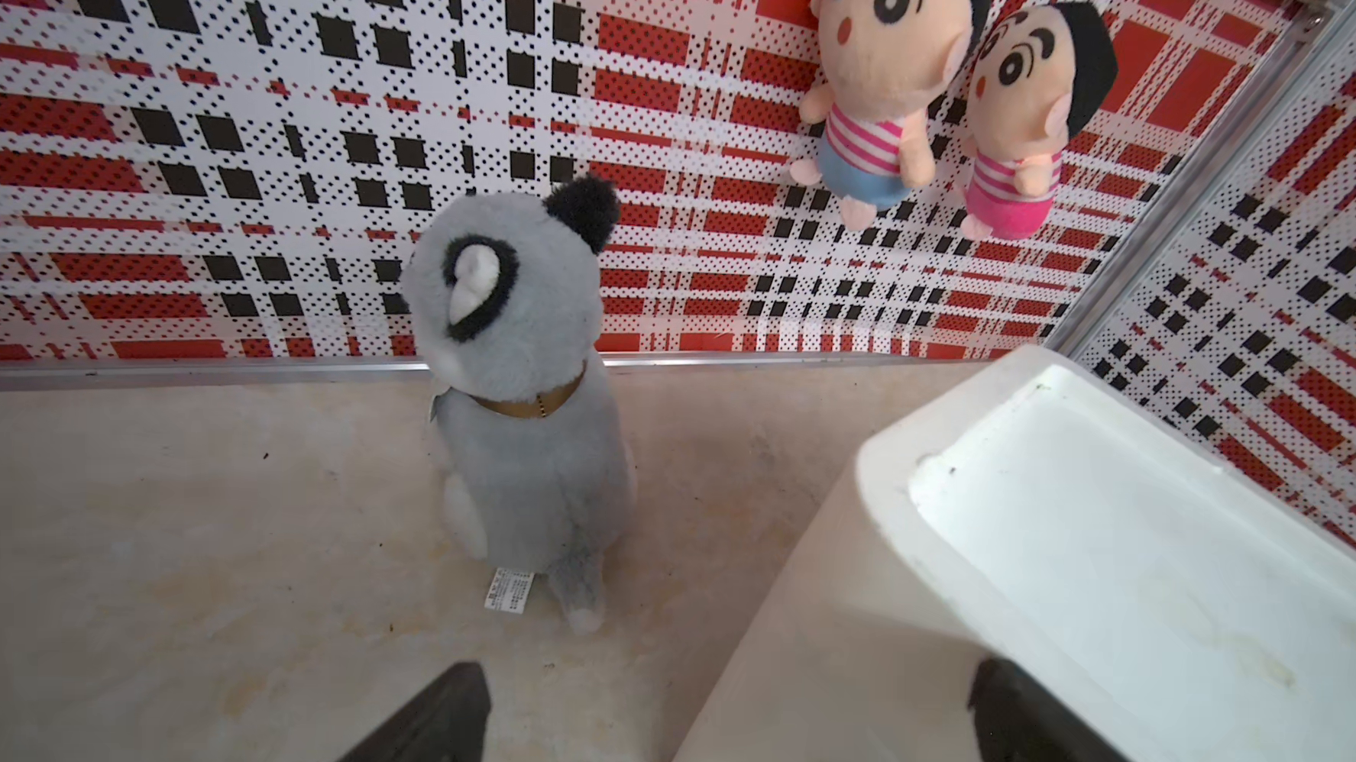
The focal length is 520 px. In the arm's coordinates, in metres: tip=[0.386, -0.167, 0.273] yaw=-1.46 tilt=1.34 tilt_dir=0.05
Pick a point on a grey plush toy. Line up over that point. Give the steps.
Grey plush toy: pixel (500, 282)
Going straight down, the gripper lands: below the image
Error right in the image ~ -0.100 m
Error up in the image ~ 0.180 m
Image right, in the arm's axes = (cos(yaw), sin(yaw)) = (cos(-1.46), sin(-1.46)) = (0.111, -0.994)
Image up, in the arm's axes = (-sin(yaw), cos(yaw)) = (0.994, 0.111)
Move = error right * image right + error up * image up = -0.100 * (0.111, -0.994) + 0.180 * (0.994, 0.111) = (0.168, 0.119) m
New position = tip + move = (0.386, -0.167) + (0.168, 0.119) = (0.554, -0.048) m
Length of the move = sqrt(0.168**2 + 0.119**2) = 0.206 m
Lined up to begin with (within 0.02 m)? 0.206 >= 0.02, so no
